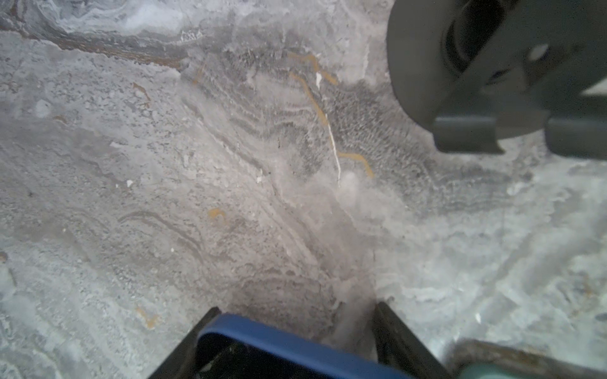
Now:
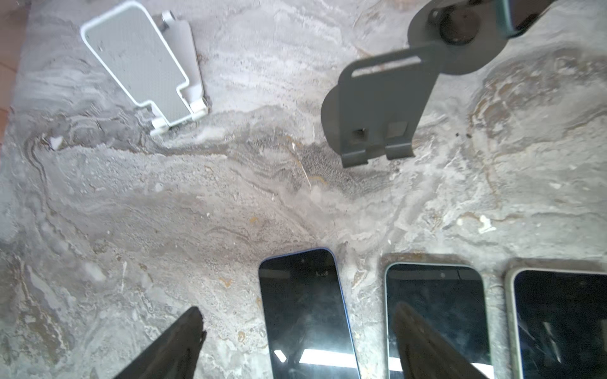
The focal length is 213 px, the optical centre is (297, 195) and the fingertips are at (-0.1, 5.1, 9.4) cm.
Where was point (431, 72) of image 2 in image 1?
out of view
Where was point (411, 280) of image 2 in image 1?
out of view
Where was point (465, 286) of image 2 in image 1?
out of view
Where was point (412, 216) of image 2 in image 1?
[538, 278]
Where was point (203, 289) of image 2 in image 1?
[104, 321]
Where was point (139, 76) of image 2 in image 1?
out of view
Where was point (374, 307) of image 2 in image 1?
out of view
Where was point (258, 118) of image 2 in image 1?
[254, 5]
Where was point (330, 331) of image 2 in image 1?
out of view
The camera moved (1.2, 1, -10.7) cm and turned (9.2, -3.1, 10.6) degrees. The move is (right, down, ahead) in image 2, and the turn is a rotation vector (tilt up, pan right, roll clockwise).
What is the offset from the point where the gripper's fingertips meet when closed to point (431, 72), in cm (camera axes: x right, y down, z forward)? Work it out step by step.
In image 1: out of view, so can't triangulate
Depth ≈ 11.2 cm
Right of the camera ≈ 7.1 cm
Down from the camera ≈ -6.1 cm
From the fingertips = (right, down, depth) - fingertips = (7.1, -6.1, 11.2) - (-0.1, 5.1, 9.4) = (7.2, -11.2, 1.8) cm
Between the fingers? no
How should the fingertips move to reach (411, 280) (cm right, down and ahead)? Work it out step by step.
In image 1: out of view, so can't triangulate
Depth ≈ 17.0 cm
Right of the camera ≈ 9.2 cm
Down from the camera ≈ 6.3 cm
From the fingertips = (right, down, depth) - fingertips = (9.2, 6.3, 17.0) - (-0.1, 5.1, 9.4) = (9.3, 1.2, 7.6) cm
Between the fingers? no
